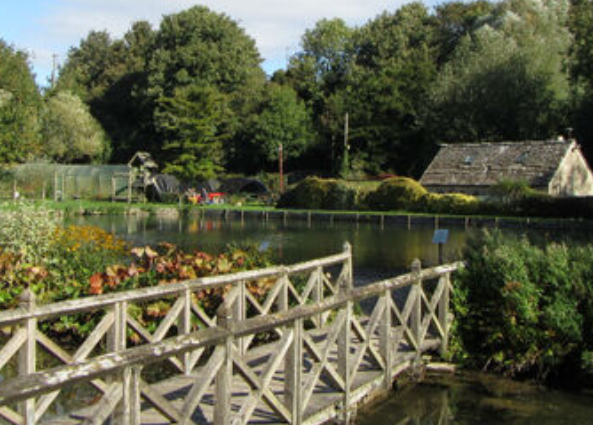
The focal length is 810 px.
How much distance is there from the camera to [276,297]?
11.0 meters

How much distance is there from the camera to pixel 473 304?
1165 centimetres

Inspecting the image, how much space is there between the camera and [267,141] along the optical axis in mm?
61039

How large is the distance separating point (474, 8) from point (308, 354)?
60.4m

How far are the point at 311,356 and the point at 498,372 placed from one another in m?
3.49

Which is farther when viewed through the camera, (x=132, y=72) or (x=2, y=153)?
(x=132, y=72)

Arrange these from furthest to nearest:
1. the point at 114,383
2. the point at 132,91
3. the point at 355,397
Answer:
1. the point at 132,91
2. the point at 355,397
3. the point at 114,383

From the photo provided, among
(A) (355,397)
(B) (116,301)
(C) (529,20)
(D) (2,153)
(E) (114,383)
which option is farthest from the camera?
(C) (529,20)

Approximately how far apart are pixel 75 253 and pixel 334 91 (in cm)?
5669

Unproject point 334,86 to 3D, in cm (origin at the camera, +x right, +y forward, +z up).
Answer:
(330, 7007, 1093)

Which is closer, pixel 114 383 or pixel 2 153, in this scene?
pixel 114 383

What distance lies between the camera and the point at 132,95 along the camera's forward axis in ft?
235

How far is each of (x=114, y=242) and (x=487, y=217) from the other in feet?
88.7

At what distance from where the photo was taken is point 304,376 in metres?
8.50

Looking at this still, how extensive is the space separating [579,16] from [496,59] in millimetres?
8613

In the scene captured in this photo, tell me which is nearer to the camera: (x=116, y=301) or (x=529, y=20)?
(x=116, y=301)

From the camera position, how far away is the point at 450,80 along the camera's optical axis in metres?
54.2

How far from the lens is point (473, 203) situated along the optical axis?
40445 millimetres

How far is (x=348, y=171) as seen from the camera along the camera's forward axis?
184 ft

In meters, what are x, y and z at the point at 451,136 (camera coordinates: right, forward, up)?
(10.24, 54.04, 5.08)

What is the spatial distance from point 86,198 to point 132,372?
4664 cm

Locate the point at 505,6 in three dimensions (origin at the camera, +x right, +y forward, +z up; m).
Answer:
(15.20, 58.97, 15.02)

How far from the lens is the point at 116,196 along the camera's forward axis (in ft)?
167
